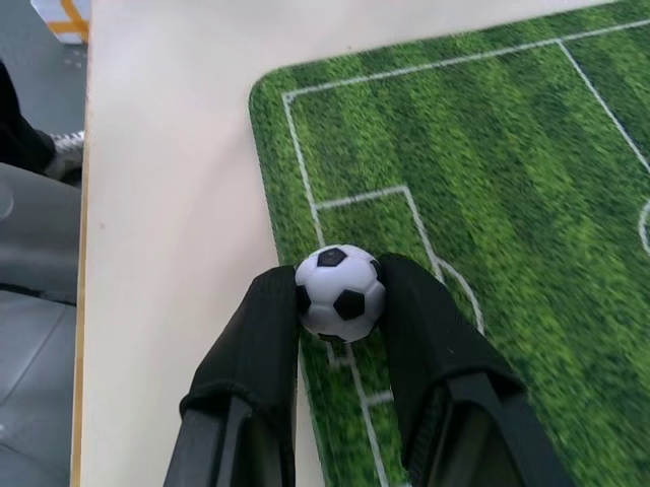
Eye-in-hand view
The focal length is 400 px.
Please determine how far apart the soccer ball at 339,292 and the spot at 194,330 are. Best guess: 5.0 centimetres.
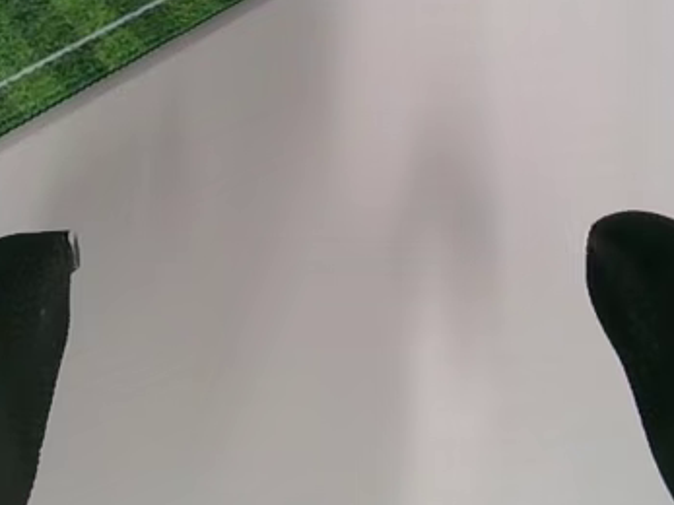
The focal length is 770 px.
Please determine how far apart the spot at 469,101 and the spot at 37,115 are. Best guess: 11.8 centimetres.
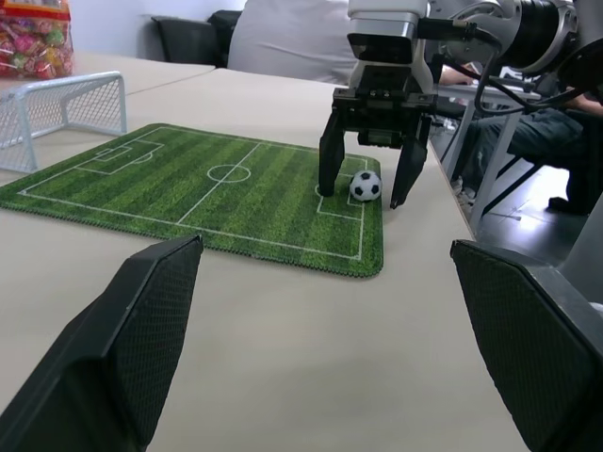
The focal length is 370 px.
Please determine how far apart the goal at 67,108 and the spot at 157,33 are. Best guess: 83.8 centimetres.
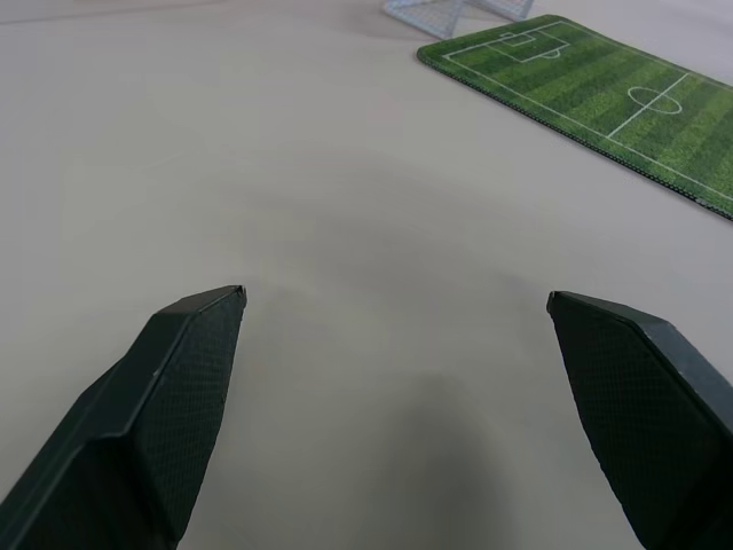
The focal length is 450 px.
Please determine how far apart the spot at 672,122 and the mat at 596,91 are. Best guess: 4.6 centimetres.
